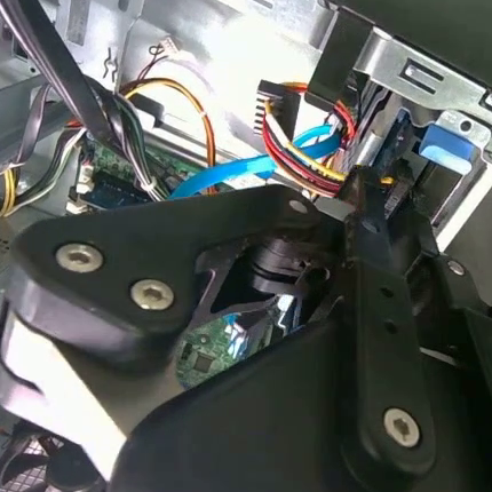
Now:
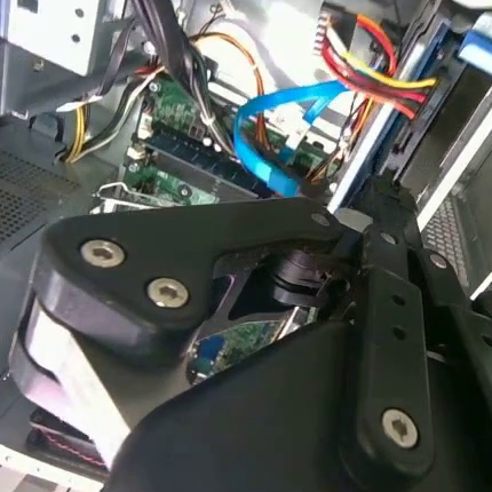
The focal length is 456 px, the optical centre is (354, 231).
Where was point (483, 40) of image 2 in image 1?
[448, 135]
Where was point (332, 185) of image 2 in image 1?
hidden
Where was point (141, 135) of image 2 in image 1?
[80, 190]
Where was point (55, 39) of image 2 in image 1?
out of view
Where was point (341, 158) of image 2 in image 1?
hidden
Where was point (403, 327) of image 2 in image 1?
on the gripper
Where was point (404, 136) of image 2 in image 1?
hidden
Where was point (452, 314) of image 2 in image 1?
on the gripper
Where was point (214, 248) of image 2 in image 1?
on the gripper
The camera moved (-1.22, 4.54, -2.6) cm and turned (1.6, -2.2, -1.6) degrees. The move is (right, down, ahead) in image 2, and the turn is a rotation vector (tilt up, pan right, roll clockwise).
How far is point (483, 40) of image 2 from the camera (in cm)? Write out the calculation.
Match in image 1: (448, 135)
Lens distortion: small
Corrected for the turn = (448, 135) rotated by (-1.6, 2.2, 1.6) degrees = (468, 150)
Shift in y = 150 − 40 = 110 px
Pixels from centre = 150 − 231 = -81 px
Depth = (focal length × move down − pixels from centre × move ahead) / shift = (456 × 4.54 − (-81) × (-2.6)) / 110 = (2070.24 − 210.6) / 110 = 1859.64 / 110 = 16.9 cm
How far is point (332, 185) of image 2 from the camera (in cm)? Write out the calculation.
Match in image 1: hidden, so can't triangulate
Estimated depth ≈ 29.2 cm
